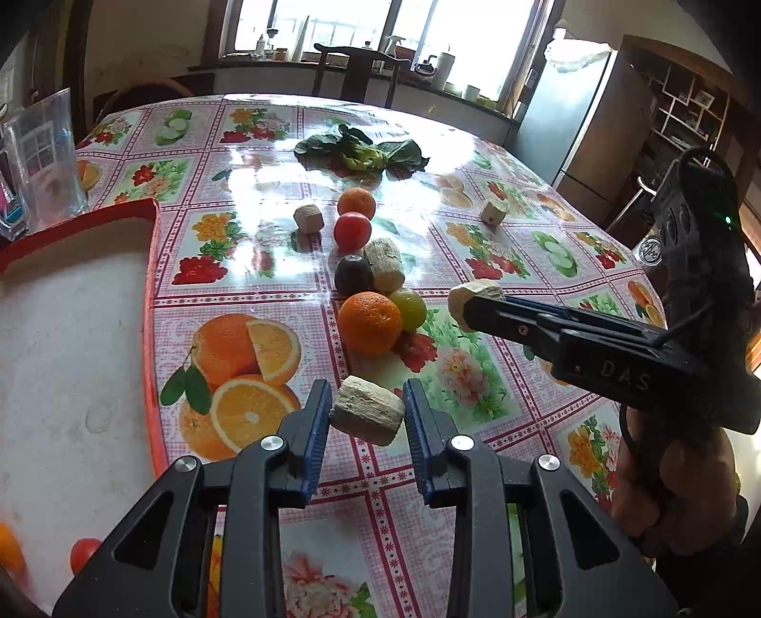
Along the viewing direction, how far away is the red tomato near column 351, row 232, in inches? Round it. About 9 in.
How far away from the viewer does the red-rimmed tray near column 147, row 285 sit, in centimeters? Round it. Looks like 13 cm.
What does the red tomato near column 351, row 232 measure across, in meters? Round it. My estimate is 0.03 m.
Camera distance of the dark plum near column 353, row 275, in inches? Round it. Around 8 in.
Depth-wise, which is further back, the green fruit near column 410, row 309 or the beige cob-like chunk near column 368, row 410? The green fruit is deeper.
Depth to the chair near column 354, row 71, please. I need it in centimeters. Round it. I'd say 106 cm.
